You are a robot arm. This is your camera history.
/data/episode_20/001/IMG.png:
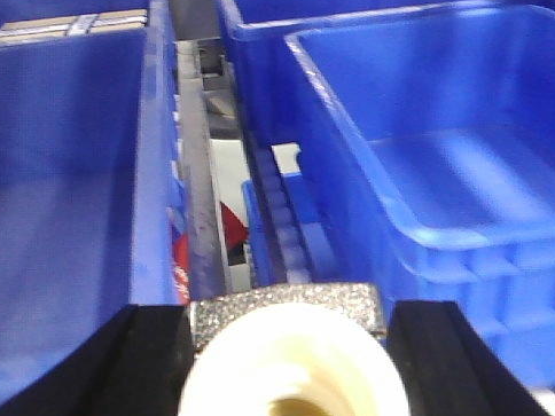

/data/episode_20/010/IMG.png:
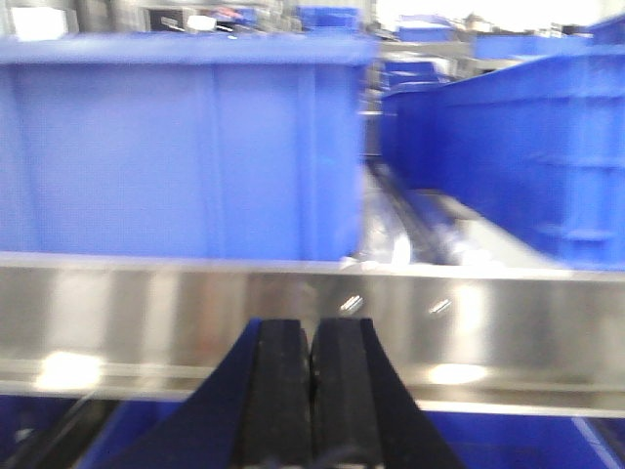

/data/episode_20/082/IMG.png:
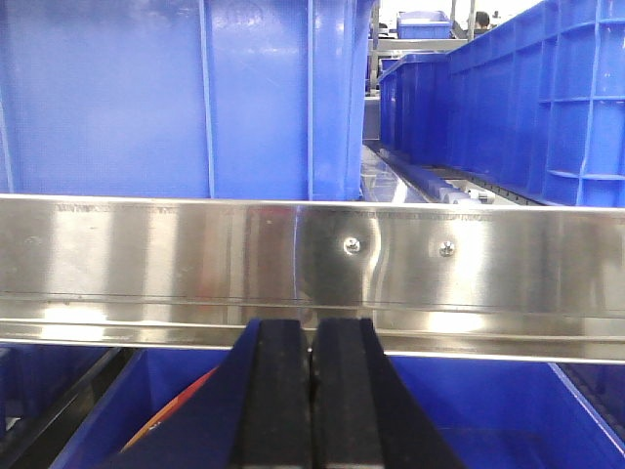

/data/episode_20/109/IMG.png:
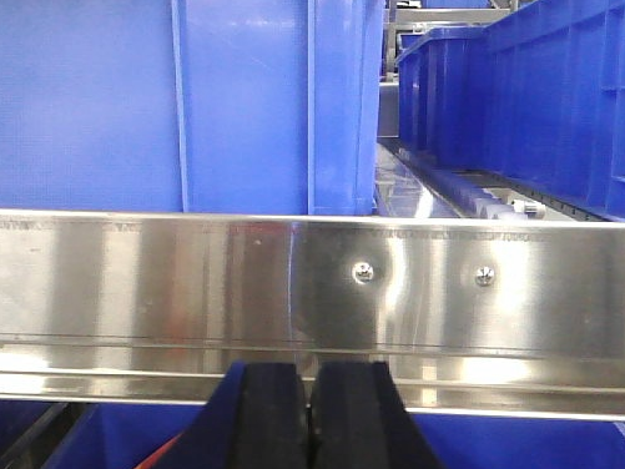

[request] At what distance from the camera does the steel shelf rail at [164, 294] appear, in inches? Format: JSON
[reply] {"value_in": 11.8}
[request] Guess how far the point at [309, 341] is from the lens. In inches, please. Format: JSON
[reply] {"value_in": 11.8}
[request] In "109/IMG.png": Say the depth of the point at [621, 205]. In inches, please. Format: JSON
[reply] {"value_in": 15.1}
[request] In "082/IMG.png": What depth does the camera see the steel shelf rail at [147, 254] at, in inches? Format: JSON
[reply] {"value_in": 11.9}
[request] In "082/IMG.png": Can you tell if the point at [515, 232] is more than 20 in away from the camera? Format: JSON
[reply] {"value": false}
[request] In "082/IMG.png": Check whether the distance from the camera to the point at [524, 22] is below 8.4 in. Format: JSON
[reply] {"value": false}
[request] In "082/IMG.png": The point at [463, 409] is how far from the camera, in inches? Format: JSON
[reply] {"value_in": 36.1}
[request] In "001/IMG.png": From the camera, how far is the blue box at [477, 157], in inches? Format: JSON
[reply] {"value_in": 28.1}
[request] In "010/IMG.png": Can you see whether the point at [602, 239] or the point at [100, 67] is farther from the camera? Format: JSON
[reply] {"value": "point at [602, 239]"}
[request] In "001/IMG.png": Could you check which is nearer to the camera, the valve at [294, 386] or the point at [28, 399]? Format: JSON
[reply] {"value": "point at [28, 399]"}
